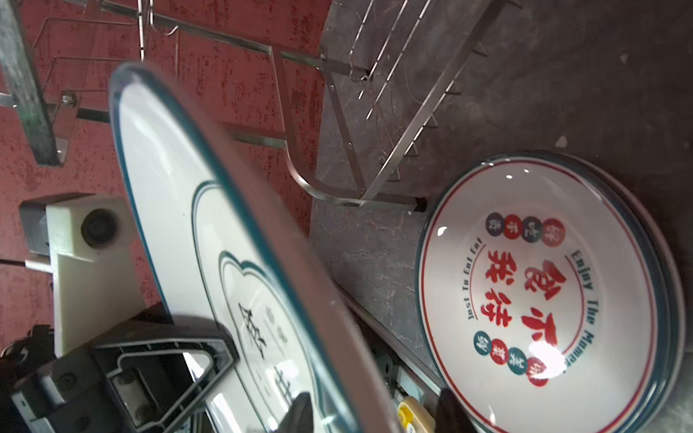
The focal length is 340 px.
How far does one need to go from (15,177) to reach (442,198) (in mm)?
647

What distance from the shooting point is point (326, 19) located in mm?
680

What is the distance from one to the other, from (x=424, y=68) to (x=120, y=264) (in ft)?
1.14

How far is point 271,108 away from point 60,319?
0.56 meters

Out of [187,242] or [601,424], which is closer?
[187,242]

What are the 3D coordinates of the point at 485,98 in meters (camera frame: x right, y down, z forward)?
(0.132, -0.104, 0.310)

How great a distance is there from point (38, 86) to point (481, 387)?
0.35 m

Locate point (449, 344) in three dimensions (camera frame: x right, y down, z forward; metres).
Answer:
(0.094, 0.108, 0.296)

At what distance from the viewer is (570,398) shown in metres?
0.21

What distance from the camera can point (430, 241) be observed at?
1.046 ft

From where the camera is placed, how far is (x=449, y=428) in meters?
0.07

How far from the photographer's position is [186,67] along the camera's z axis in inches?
24.53

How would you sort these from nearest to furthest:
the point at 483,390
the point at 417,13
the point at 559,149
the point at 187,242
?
the point at 187,242
the point at 559,149
the point at 483,390
the point at 417,13

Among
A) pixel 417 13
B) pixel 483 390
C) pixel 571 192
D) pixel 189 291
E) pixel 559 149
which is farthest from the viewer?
pixel 417 13

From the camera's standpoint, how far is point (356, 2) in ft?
1.84

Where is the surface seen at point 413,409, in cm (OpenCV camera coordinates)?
(7.4, 19.8, 36.3)

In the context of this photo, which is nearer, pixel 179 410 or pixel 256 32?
pixel 179 410

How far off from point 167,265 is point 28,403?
88 mm

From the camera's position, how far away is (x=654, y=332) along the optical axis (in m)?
0.16

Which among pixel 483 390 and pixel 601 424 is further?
pixel 483 390

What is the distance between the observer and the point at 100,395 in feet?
0.63

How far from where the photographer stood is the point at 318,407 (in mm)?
74

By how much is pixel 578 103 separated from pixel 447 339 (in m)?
0.21
